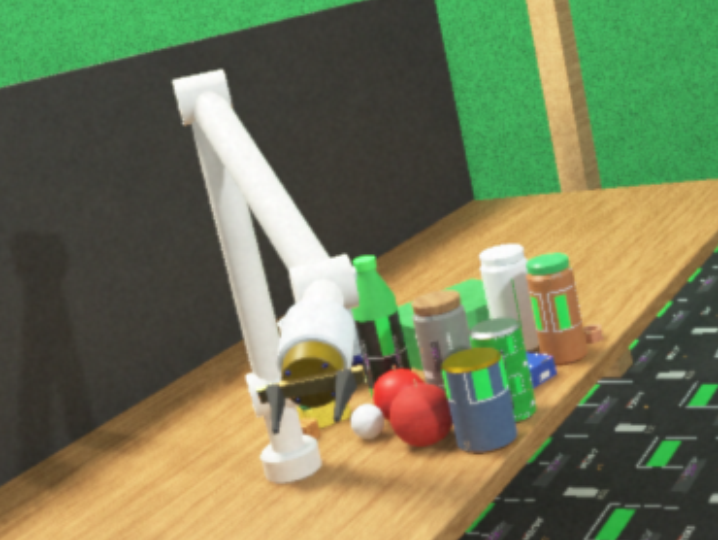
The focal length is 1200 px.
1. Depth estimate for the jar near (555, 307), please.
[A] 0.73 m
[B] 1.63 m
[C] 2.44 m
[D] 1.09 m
[B]
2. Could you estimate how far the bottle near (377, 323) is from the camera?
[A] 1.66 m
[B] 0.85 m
[A]
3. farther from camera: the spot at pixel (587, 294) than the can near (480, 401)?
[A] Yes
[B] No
[A]
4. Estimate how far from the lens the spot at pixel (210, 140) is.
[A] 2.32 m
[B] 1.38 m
[B]
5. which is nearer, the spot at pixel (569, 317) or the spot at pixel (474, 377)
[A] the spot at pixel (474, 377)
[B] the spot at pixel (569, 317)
[A]
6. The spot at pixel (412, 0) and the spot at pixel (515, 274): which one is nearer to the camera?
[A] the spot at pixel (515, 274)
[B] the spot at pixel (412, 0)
[A]
